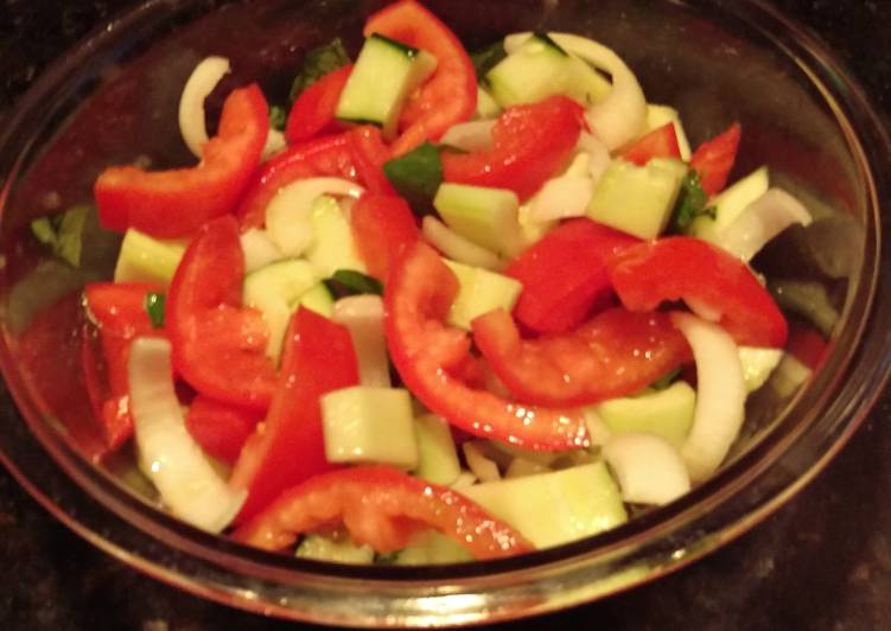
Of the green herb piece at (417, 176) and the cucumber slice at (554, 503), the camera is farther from the green herb piece.
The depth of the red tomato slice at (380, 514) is 40.1 centimetres.
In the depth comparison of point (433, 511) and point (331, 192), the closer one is point (433, 511).
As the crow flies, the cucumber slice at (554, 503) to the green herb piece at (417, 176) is 11.1 centimetres.
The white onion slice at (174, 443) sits 43.0 centimetres from the camera.
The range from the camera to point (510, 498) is 41.0 centimetres.
